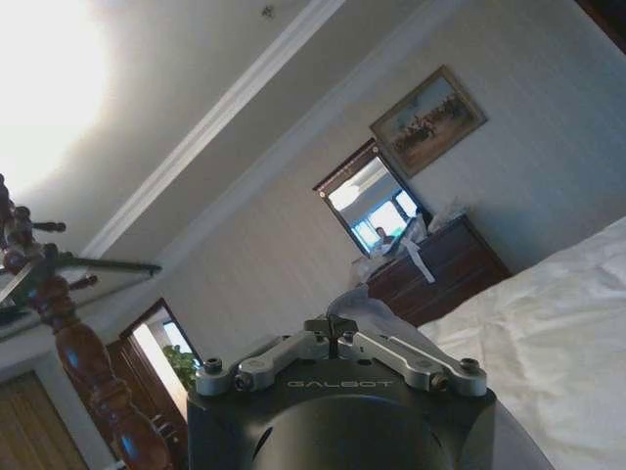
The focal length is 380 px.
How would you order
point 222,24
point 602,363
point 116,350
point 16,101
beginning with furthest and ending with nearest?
1. point 116,350
2. point 222,24
3. point 16,101
4. point 602,363

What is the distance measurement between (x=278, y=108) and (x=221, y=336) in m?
2.615

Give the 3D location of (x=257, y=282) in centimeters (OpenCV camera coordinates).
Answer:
(-54.7, 48.2, 415.3)

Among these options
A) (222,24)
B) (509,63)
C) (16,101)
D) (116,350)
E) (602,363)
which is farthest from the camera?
(116,350)

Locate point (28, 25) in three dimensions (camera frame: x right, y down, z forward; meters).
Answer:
(-1.187, -0.902, 1.611)

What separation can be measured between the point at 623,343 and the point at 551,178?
2.865 m

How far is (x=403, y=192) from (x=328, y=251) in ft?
3.048

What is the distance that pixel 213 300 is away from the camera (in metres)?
4.386

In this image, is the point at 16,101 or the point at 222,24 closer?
the point at 16,101

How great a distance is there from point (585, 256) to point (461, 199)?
2.202 meters

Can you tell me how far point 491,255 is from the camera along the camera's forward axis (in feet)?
9.298

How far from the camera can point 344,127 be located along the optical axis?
364.4cm

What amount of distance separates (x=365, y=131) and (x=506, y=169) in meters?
1.264

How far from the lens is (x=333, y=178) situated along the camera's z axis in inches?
145.16

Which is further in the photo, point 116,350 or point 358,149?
point 116,350

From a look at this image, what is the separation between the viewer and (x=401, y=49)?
11.115ft

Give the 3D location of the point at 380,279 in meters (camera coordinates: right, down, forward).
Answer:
(0.600, 0.343, 3.159)

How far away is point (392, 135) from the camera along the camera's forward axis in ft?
11.424

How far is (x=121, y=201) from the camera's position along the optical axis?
3.255 metres

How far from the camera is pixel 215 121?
2.976 meters

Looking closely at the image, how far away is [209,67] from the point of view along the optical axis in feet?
8.227

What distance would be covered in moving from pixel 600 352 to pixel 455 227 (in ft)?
7.637

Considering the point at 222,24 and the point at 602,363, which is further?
the point at 222,24
